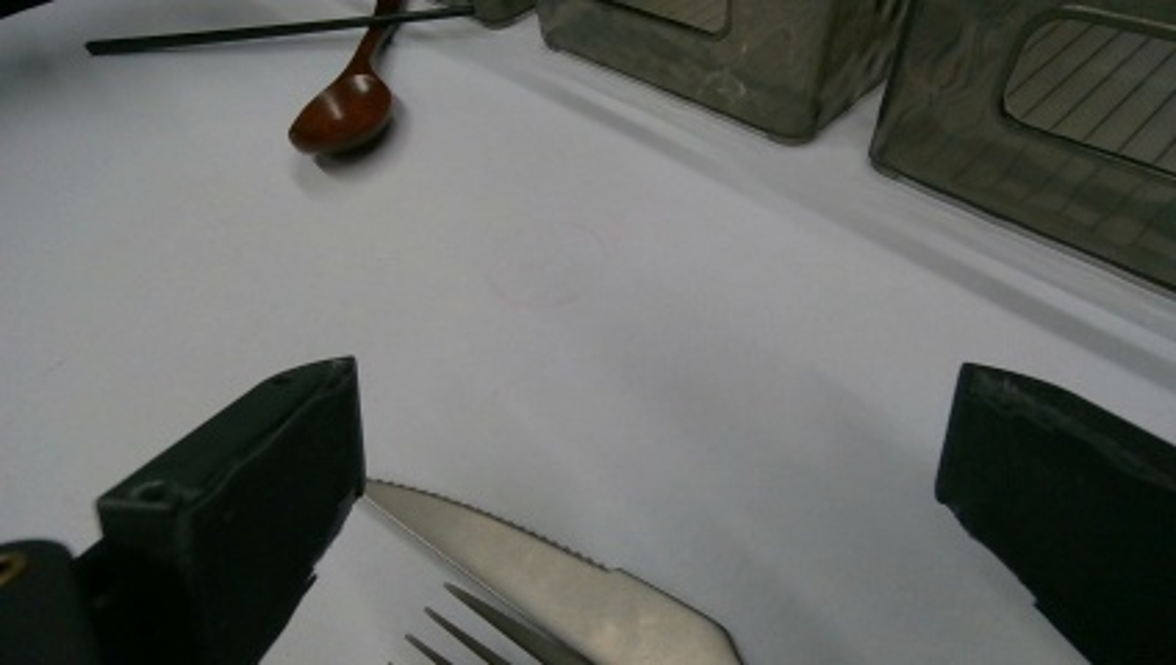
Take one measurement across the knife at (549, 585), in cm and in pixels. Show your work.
Physical size ≈ 1.7 cm
Edge pixels: (532, 625), (565, 549)
Size in pixels = √((565 − 532)² + (625 − 549)²) = 83 px
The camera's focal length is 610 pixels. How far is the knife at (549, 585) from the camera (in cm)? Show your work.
Depth = focal length × physical size ÷ size in pixels = 610 × 1.7 ÷ 83 = 12.5 cm
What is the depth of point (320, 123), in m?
0.241
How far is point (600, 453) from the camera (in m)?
0.152
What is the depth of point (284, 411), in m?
0.070
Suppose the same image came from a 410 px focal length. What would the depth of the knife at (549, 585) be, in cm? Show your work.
Depth = focal length × physical size ÷ size in pixels = 410 × 1.7 ÷ 83 = 8.4 cm
